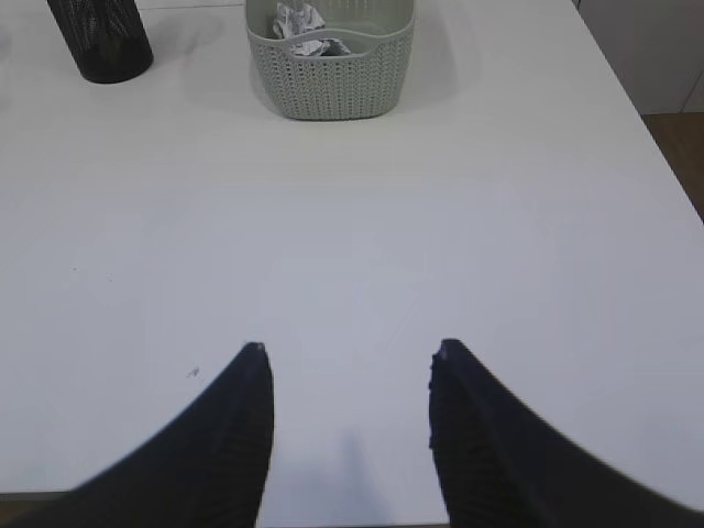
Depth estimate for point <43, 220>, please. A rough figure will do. around 46 cm
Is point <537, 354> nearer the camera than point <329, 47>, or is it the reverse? point <537, 354>
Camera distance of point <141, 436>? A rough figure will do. around 34 cm
